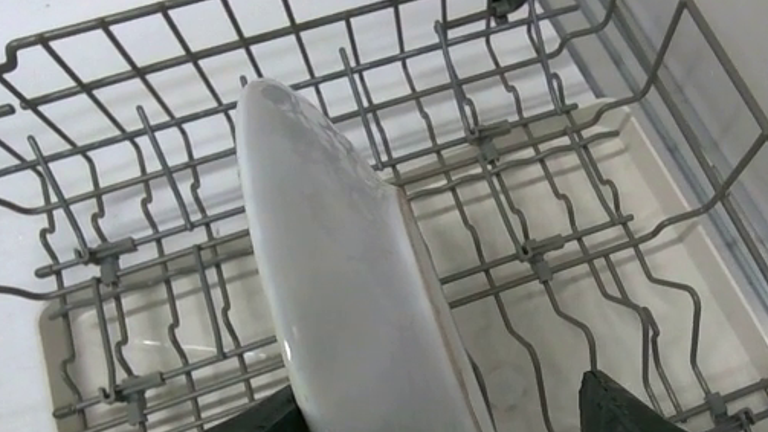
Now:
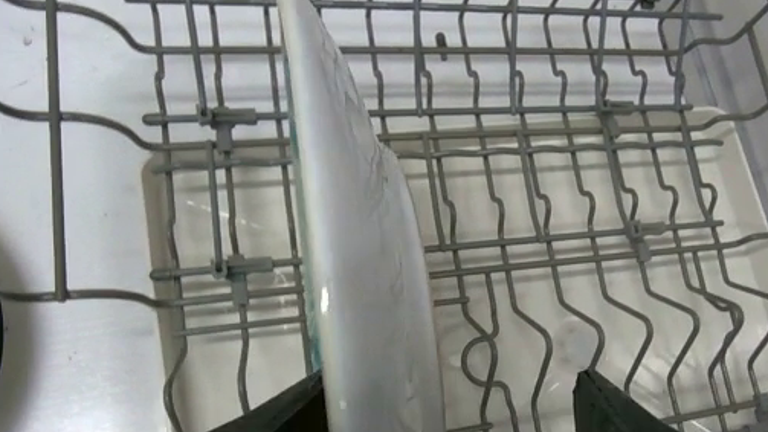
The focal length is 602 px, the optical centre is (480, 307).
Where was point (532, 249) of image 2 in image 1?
hidden
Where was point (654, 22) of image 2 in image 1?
[521, 31]
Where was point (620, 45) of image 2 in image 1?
[489, 66]
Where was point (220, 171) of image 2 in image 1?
[109, 302]
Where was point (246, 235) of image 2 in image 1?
[142, 353]
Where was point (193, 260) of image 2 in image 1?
[94, 389]
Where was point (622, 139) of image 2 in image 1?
[504, 161]
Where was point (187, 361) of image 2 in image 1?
out of view
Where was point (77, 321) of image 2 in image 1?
out of view
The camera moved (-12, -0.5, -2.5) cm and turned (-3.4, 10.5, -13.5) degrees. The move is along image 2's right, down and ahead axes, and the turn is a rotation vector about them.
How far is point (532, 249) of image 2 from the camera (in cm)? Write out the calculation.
In image 1: hidden, so can't triangulate
Depth ≈ 35.4 cm
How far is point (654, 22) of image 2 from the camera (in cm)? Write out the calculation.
In image 1: (521, 31)
Lens distortion: small
With the camera's turn undone = (521, 31) rotated by (3.4, -10.5, 13.5) degrees = (480, -7)
Parallax in x = 480 − 654 = -174 px
Pixels from centre = 480 − 480 = 0 px
Depth = (focal length × move right − pixels from centre × move ahead) ÷ parallax = (602 × (-12) − 0 × (-2.5)) ÷ (-174) = (-7224 − 0) ÷ (-174) = -7224 ÷ (-174) = 41.5 cm
